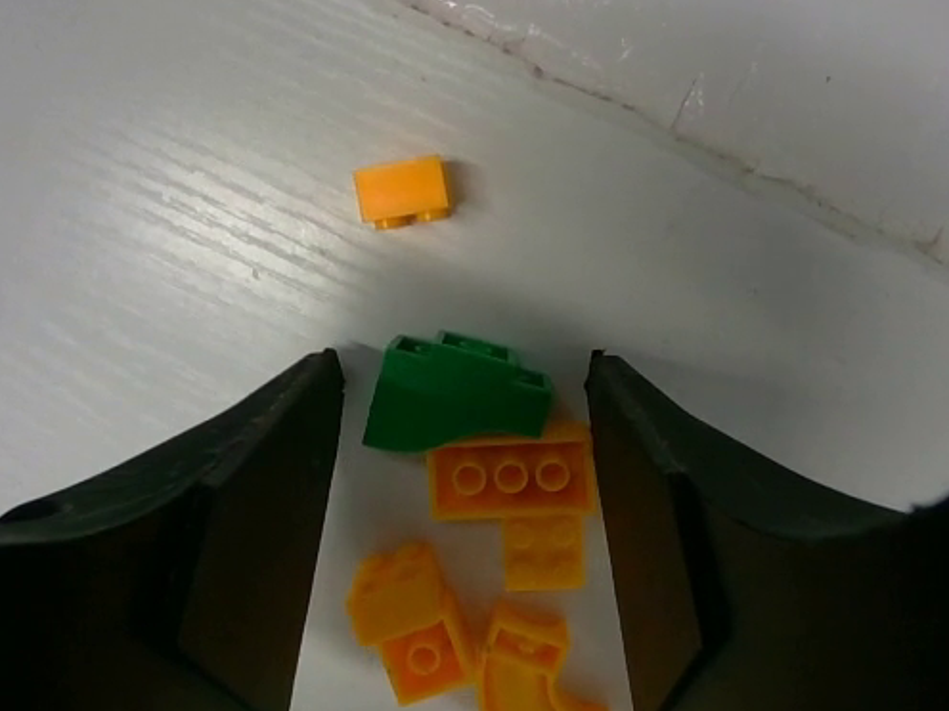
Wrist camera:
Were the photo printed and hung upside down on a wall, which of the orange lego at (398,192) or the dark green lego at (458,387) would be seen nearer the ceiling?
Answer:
The dark green lego
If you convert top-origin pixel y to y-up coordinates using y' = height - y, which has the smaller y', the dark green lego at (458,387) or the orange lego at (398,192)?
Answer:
The dark green lego
